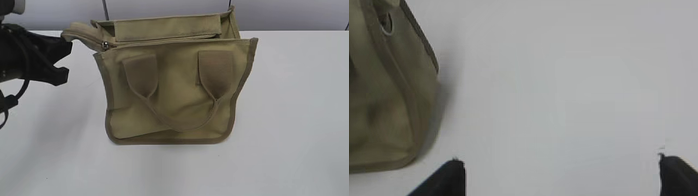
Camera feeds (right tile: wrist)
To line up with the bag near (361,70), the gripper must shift left.
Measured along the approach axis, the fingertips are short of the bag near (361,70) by 24.7 centimeters.
